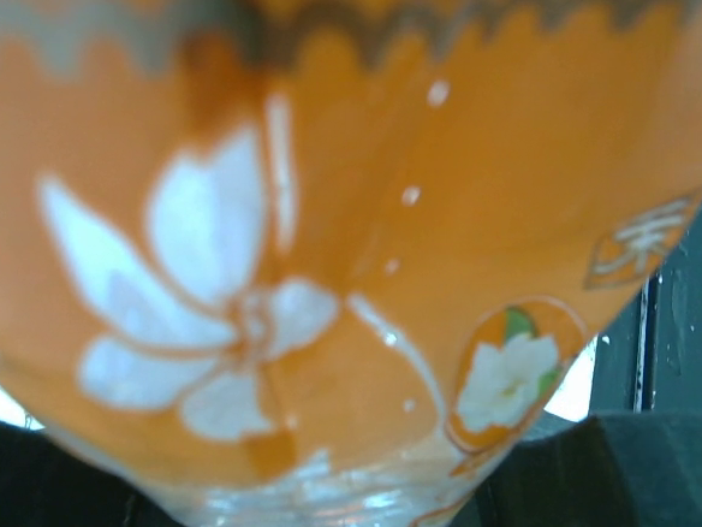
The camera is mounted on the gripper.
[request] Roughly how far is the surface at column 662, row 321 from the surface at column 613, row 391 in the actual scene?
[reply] Around 63 mm.
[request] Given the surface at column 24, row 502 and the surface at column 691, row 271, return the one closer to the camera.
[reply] The surface at column 24, row 502.
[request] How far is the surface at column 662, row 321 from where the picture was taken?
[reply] Around 309 mm.
